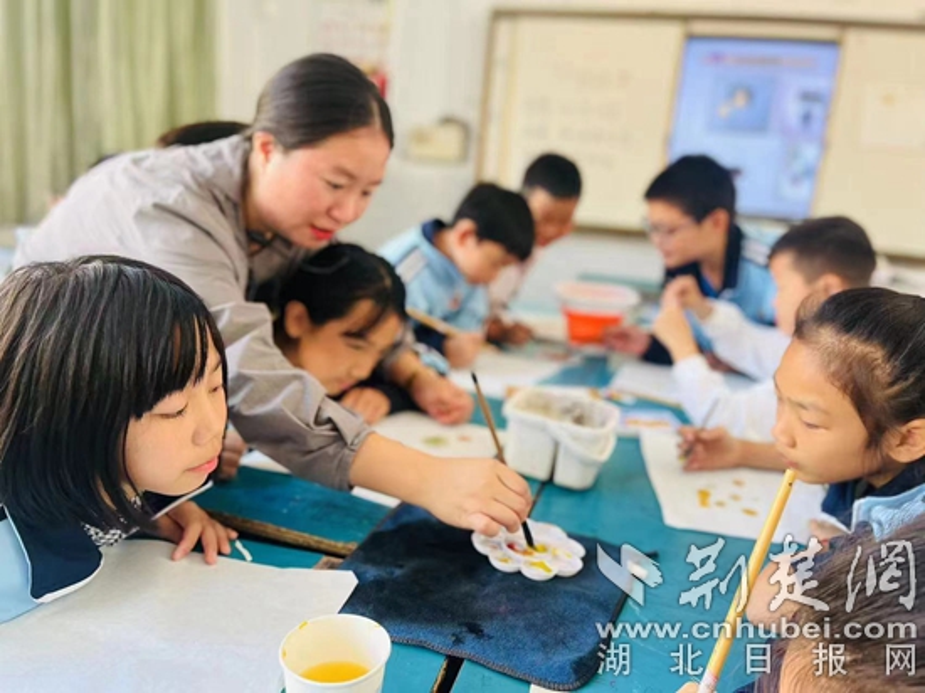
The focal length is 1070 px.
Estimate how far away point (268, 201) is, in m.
1.46
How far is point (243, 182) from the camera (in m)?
1.48
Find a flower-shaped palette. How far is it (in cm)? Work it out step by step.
Position in the image: (537, 557)
Edges: (473, 545), (584, 555)
Size in the image = √((584 - 473)² + (555 - 545)²) = 111 px
Physical size ≈ 13.4 cm
Distance from the camera = focal length · physical size / size in the image = 1070 · 13.4 / 111 = 129.2 cm
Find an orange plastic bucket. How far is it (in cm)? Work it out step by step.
Position in the image: (594, 308)
Edges: (565, 317), (638, 296)
Size in the image = √((638 - 565)² + (317 - 296)²) = 76 px
Physical size ≈ 16.5 cm
Distance from the camera = focal length · physical size / size in the image = 1070 · 16.5 / 76 = 232.3 cm
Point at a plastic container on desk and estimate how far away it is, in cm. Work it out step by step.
Position in the image: (560, 436)
Edges: (508, 426), (614, 444)
Size in the image = √((614 - 508)² + (444 - 426)²) = 108 px
Physical size ≈ 15.1 cm
Distance from the camera = focal length · physical size / size in the image = 1070 · 15.1 / 108 = 149.6 cm
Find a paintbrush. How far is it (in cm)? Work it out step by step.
Position in the image: (498, 446)
Edges: (473, 372), (532, 547)
Size in the image = √((532 - 473)² + (547 - 372)²) = 185 px
Physical size ≈ 24.4 cm
Distance from the camera = focal length · physical size / size in the image = 1070 · 24.4 / 185 = 141.1 cm
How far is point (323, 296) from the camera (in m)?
1.63
